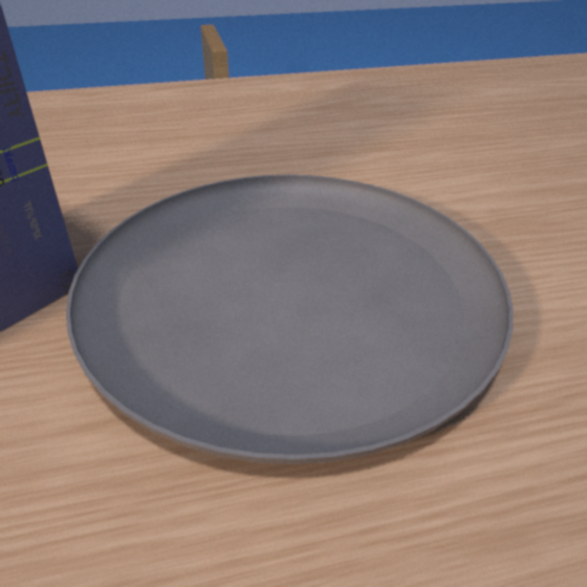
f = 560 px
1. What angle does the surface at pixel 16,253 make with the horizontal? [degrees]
90
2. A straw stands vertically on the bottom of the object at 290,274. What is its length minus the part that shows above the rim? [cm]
1.3
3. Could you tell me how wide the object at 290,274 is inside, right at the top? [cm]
22.0
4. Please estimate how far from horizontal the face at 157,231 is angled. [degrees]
21
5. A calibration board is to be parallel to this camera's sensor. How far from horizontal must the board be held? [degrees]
51
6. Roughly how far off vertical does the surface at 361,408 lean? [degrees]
90
